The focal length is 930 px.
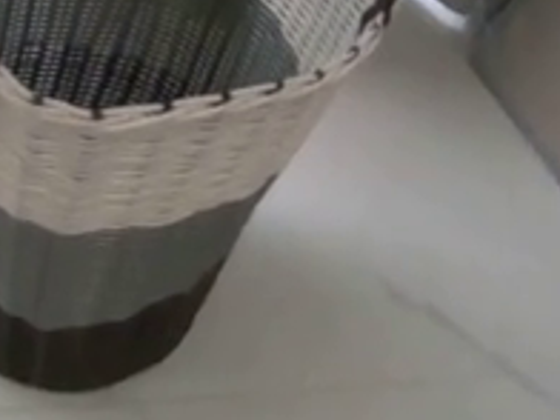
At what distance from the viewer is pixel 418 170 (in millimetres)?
1617

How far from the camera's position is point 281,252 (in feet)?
4.436

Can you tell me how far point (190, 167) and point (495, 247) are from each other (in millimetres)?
942

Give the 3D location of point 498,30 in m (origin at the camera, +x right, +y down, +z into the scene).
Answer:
(0.445, -0.374, 1.952)

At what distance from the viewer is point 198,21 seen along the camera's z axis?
1186 millimetres

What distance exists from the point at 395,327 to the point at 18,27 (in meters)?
0.657

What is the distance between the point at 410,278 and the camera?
4.673 ft

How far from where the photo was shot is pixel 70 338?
3.035 ft

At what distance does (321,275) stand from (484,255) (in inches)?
12.37

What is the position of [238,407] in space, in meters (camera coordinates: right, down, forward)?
(-0.052, 0.233, 1.152)

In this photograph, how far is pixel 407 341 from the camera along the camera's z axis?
4.397 ft

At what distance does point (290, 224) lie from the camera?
4.600 ft

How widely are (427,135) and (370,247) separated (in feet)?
1.124

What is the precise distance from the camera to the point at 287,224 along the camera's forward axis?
1.399 metres

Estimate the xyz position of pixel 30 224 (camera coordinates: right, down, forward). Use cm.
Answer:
(-20.4, 1.2, 74.9)

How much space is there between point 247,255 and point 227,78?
0.271 m

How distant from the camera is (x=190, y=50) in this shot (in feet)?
3.956
